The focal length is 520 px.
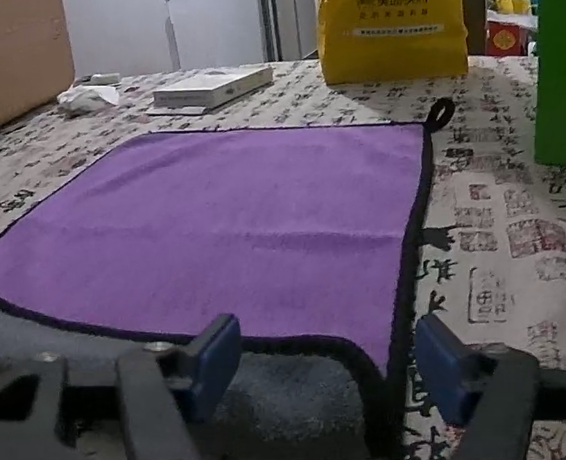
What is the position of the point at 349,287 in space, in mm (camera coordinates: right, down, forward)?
(30, 26, 233)

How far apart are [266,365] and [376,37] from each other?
480 millimetres

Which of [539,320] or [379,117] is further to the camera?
[379,117]

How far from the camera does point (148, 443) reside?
65 millimetres

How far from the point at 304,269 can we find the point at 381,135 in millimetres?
188

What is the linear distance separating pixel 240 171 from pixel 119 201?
0.298 ft

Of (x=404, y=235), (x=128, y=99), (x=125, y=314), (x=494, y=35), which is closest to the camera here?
(x=125, y=314)

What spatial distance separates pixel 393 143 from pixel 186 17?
2.807m

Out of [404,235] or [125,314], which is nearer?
[125,314]

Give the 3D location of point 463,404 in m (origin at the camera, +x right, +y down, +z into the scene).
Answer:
(0.033, 0.033, 0.087)

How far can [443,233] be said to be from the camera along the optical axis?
269 millimetres

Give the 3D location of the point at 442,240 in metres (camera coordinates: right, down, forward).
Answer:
(0.084, 0.006, 0.264)

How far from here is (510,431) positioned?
6.4 cm

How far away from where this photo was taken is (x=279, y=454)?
148mm

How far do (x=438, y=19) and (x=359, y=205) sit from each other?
0.355 metres

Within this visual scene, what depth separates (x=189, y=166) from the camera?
0.401 meters

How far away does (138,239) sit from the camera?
0.303 metres

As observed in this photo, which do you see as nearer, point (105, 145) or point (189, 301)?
point (189, 301)

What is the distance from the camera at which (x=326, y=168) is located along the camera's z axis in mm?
358

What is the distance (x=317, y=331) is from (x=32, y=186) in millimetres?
337

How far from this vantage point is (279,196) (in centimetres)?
33.1

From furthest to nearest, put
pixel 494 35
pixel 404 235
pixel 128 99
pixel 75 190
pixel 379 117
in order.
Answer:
pixel 494 35 → pixel 128 99 → pixel 379 117 → pixel 75 190 → pixel 404 235

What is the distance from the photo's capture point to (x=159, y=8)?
2.850m
